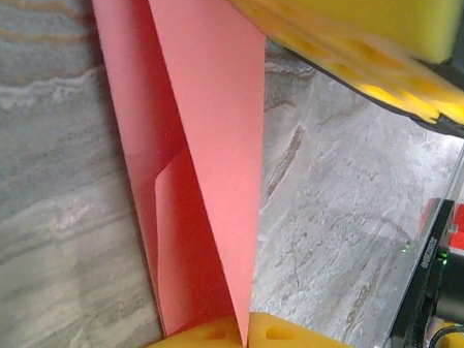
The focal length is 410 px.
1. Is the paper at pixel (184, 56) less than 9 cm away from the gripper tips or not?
yep
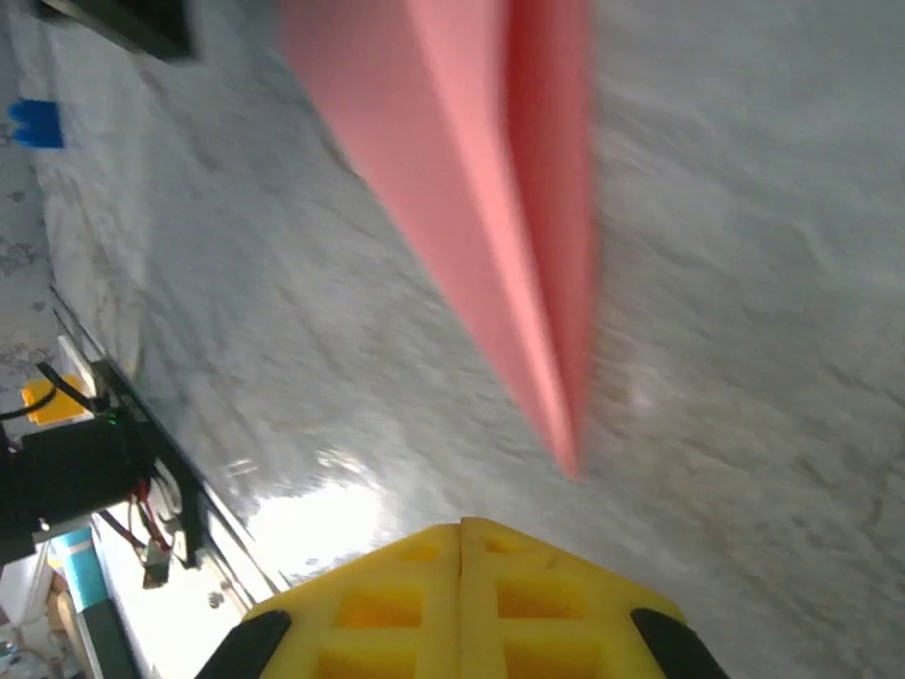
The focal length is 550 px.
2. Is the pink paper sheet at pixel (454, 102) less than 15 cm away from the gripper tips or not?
yep
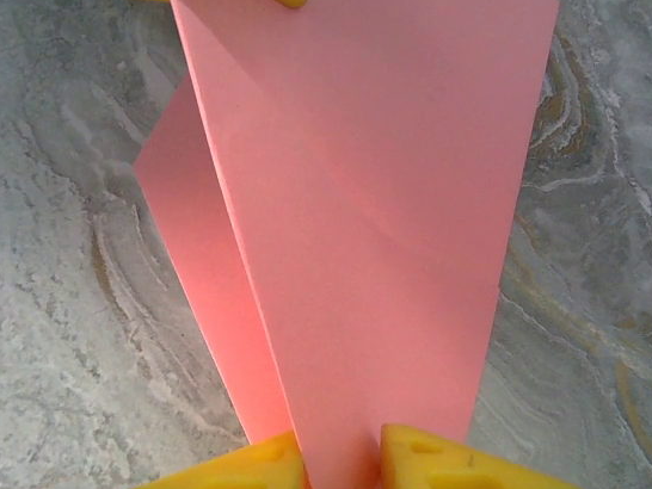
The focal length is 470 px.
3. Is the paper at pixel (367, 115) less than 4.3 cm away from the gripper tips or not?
nope
